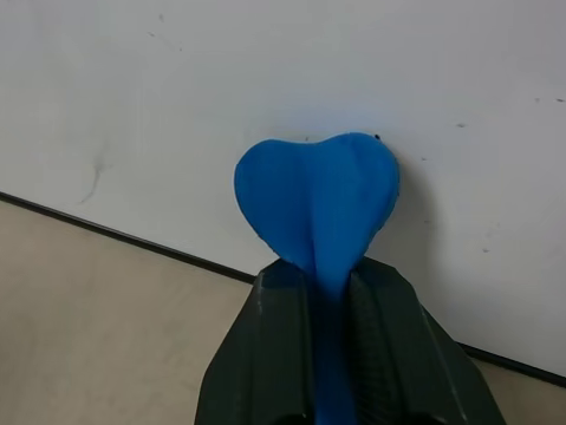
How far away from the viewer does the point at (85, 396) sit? The point at (85, 396) sits about 0.131m away.
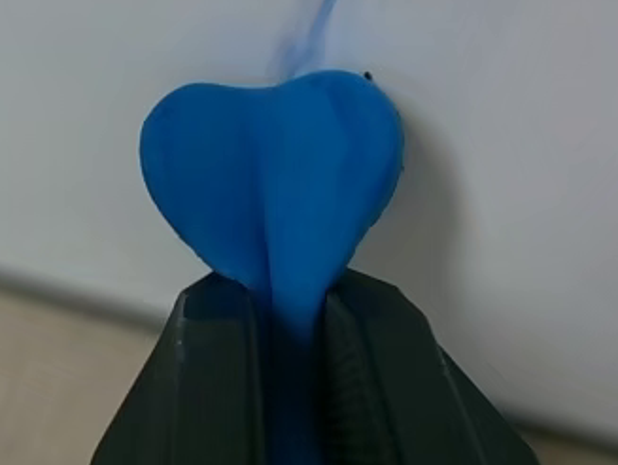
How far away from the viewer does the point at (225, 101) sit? The point at (225, 101) sits about 0.095m away.
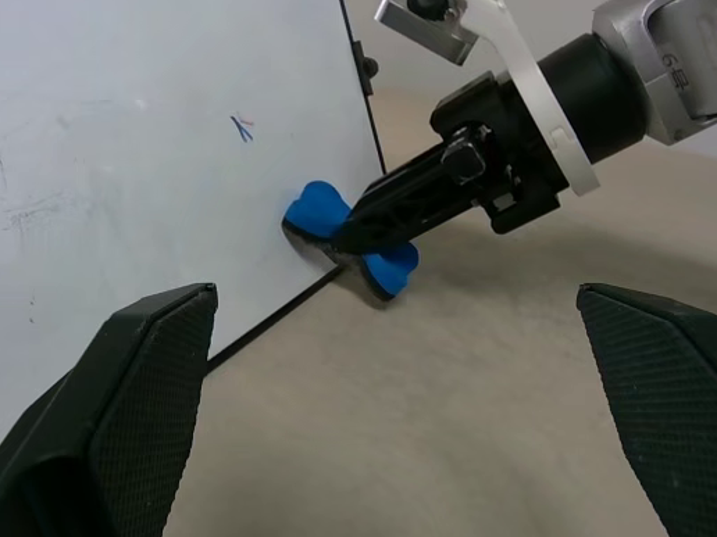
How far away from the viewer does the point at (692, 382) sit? The point at (692, 382) sits about 0.072m away.
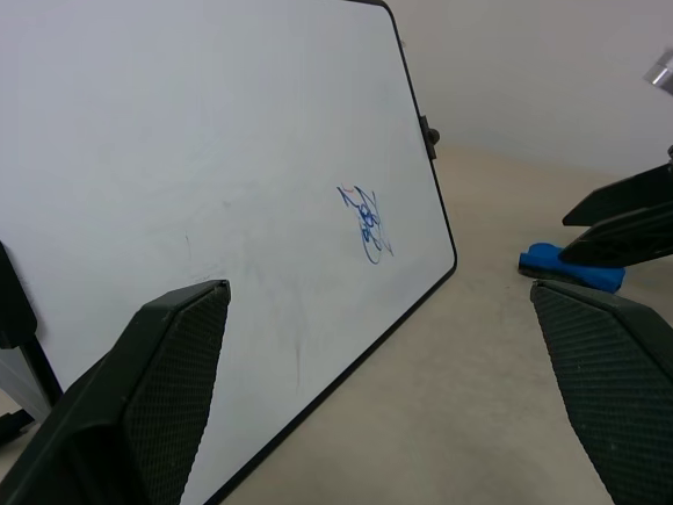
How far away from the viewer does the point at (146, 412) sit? The point at (146, 412) sits about 0.062m away.
